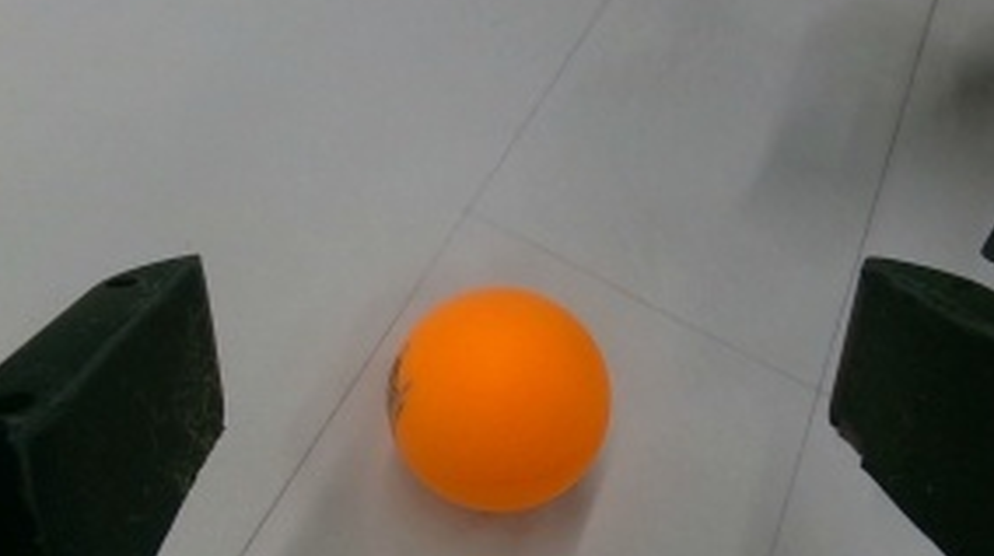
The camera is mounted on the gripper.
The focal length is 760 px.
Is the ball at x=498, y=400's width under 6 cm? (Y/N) Y
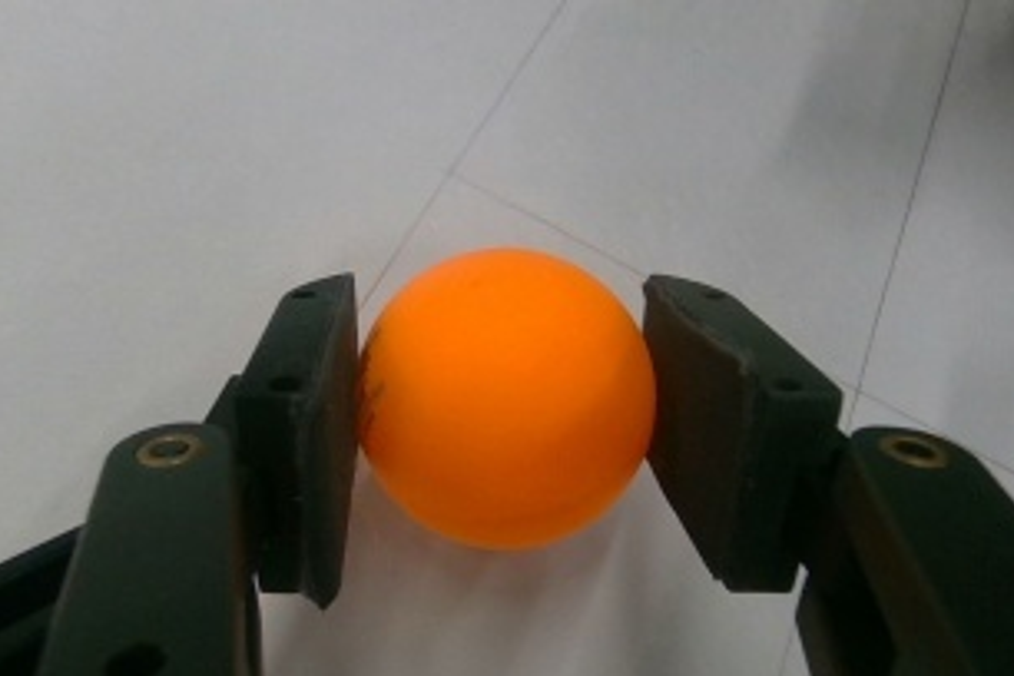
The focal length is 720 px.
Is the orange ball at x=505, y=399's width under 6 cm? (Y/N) Y
